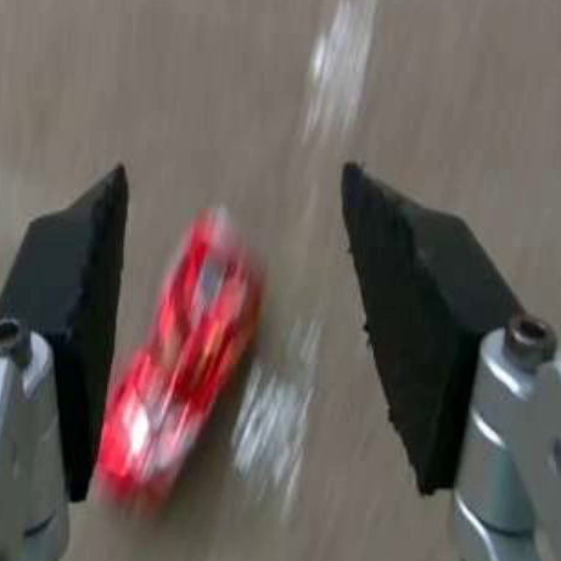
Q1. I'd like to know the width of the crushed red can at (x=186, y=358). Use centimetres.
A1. ~5.8cm.

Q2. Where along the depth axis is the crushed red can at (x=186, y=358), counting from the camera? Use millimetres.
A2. ~383mm.

